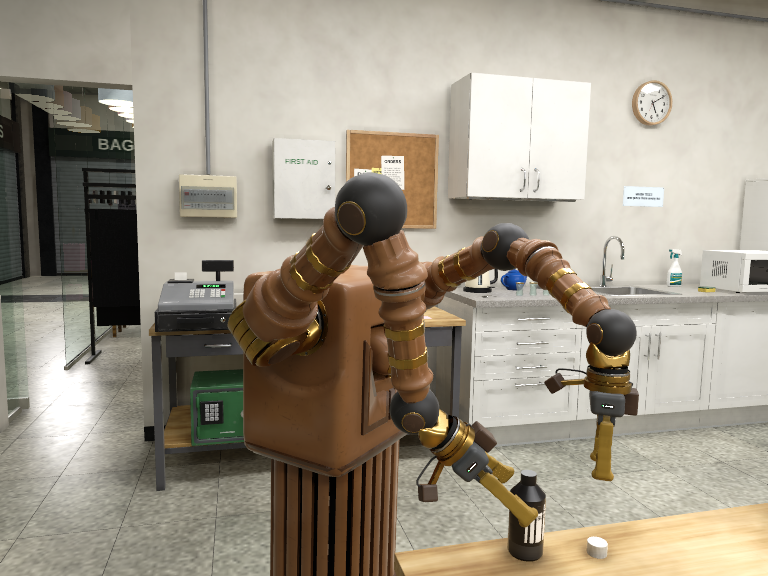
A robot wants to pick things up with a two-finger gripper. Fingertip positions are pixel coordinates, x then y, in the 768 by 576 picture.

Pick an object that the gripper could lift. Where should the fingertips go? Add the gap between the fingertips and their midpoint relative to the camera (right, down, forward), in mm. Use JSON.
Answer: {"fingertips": [[580, 547], [614, 555]], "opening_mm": 52, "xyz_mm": [344, 425, 915]}

